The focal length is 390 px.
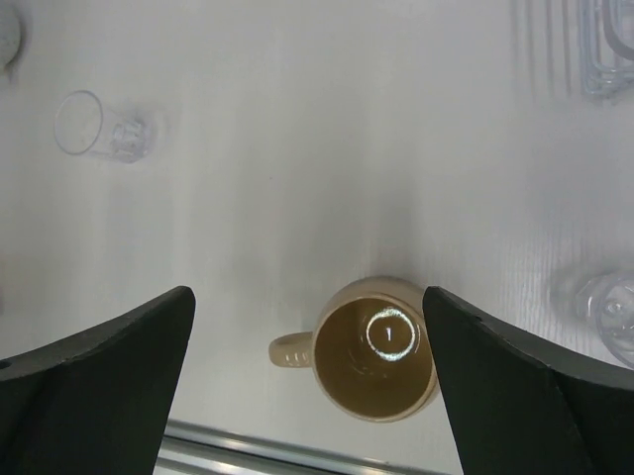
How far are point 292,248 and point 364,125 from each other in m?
0.132

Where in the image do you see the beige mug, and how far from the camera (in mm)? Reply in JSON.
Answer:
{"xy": [376, 346], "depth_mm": 329}

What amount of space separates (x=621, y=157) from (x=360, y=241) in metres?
0.210

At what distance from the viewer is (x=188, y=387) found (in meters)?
0.400

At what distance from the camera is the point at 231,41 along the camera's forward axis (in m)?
0.403

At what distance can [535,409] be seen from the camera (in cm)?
7.5

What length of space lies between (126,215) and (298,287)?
222 millimetres

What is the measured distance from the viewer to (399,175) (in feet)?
1.118

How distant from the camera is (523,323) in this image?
305 mm

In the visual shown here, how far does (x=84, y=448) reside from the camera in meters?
0.079

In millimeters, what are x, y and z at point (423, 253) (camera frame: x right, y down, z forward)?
(91, 11, 331)

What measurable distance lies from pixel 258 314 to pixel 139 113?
0.266m

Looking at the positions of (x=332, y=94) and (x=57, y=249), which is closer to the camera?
(x=332, y=94)

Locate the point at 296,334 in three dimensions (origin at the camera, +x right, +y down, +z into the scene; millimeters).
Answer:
(-16, 75, 310)

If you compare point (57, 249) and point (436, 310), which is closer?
point (436, 310)

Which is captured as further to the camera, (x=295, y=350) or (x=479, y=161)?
(x=479, y=161)

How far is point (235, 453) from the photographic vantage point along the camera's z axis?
1.252ft

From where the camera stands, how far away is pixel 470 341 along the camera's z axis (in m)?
0.106
